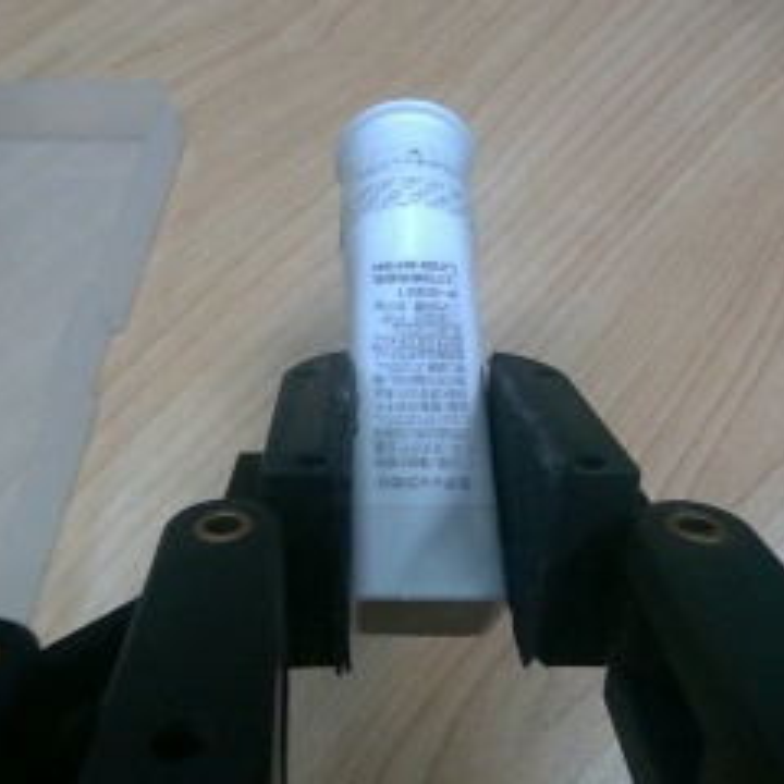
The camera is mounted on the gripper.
For the white tube, the width is 1.8 centimeters.
